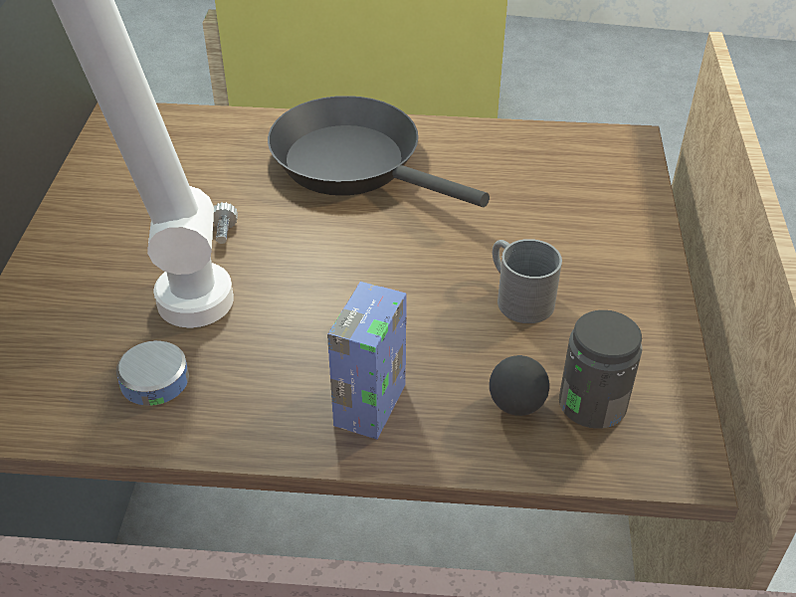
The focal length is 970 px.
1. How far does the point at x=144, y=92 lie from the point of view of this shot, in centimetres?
108.5 centimetres
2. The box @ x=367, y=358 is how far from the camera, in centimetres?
106.5 centimetres
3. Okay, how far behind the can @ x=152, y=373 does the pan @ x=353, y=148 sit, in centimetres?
40.2 centimetres
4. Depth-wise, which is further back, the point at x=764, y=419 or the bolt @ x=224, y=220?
The bolt @ x=224, y=220
